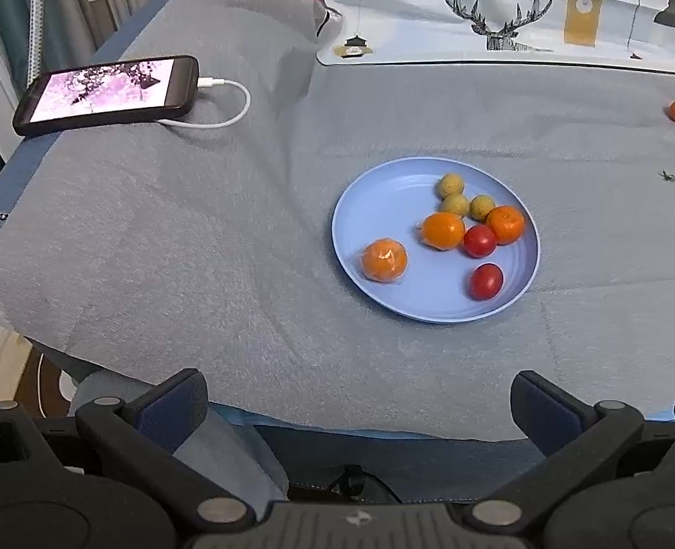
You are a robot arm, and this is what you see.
**Identify the one closer to the camera: the spot at pixel (343, 455) or the spot at pixel (371, 208).**
spot at pixel (343, 455)

**Point to a light blue plate, then give the depth in mm.**
(375, 212), 464 mm

**At which pixel can you see the phone, and how far away, in mm?**
(107, 93), 334 mm

**How far is the spot at pixel (44, 333) to the spot at pixel (587, 422) in mm? Just the number.**
284

**Point to the printed white sheet.**
(563, 16)

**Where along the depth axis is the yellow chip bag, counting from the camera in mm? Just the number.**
yellow chip bag not found

